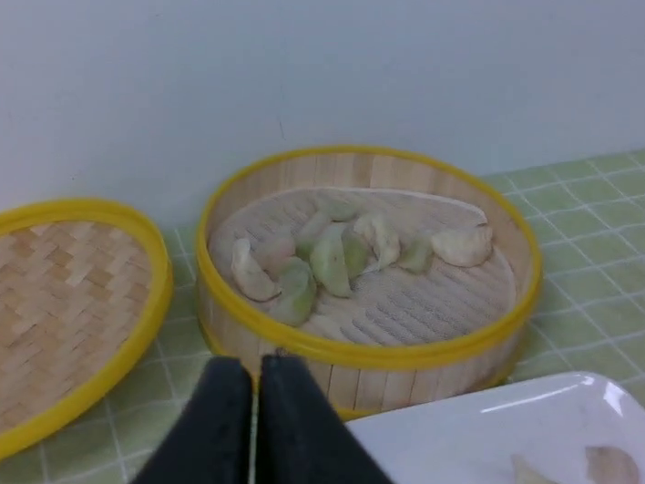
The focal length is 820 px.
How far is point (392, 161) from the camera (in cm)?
73.0
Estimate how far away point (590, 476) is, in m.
0.535
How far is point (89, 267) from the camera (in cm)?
63.2
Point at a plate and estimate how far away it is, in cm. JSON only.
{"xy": [440, 445], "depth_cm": 54.9}
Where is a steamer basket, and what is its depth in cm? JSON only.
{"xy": [375, 378], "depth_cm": 54.0}
